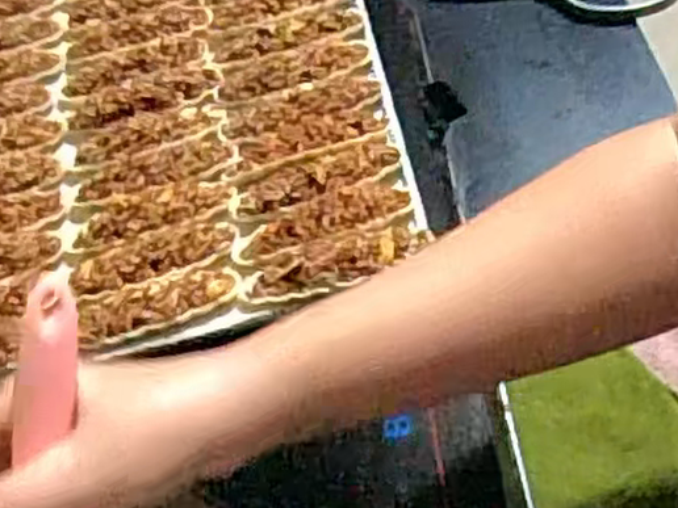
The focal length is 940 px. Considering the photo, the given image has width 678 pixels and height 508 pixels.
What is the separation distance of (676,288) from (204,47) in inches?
14.75

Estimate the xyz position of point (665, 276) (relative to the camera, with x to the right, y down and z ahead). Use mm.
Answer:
(135, 9, 393)

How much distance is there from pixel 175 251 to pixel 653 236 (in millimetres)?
270

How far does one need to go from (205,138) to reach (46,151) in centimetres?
11.1

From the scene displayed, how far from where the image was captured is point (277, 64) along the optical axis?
0.615 m

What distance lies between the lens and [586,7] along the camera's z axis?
77.8 centimetres

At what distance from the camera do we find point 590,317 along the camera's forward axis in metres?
0.398

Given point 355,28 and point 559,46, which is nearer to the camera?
point 355,28

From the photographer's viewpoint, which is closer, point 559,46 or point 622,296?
point 622,296

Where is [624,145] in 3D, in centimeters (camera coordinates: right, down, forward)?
(11.8, -4.5, 39.2)

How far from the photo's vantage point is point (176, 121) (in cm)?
60.4

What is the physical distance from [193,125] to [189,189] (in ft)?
0.196

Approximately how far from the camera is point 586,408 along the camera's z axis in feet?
1.860

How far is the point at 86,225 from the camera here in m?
0.573

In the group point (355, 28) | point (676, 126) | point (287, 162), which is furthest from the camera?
point (355, 28)

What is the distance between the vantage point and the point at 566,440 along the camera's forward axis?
55.8cm

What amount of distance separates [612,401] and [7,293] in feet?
1.185

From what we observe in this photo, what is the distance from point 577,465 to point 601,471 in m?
0.013

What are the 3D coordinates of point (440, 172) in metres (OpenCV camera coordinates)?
(0.072, -0.058, 0.669)

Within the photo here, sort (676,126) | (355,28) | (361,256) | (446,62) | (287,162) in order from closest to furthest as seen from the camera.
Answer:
(676,126), (361,256), (287,162), (355,28), (446,62)

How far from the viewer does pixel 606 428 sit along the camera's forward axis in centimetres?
56.1

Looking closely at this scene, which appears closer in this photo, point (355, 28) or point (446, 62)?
point (355, 28)

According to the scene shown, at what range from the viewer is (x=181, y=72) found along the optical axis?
629mm
